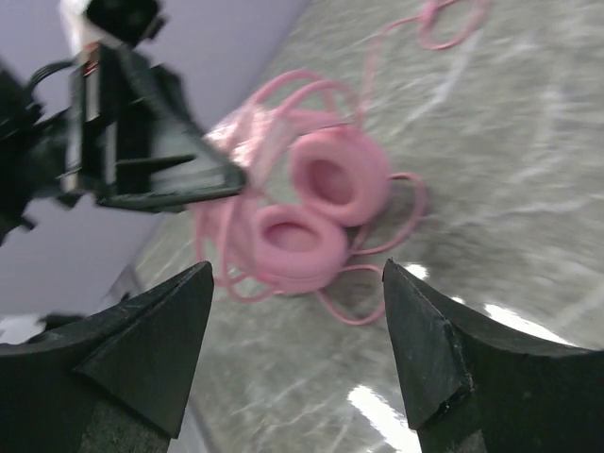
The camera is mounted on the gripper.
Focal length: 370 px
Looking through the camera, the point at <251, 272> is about twenty-seven centimetres away.
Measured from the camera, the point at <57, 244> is sixty-seven centimetres away.
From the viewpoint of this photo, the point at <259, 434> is thirty-five centimetres away.
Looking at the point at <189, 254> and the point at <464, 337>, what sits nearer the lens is the point at <464, 337>.
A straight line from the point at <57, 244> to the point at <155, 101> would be fifty-nine centimetres long.
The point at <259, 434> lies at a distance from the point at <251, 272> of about nineteen centimetres.
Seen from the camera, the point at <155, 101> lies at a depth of twenty-two centimetres.
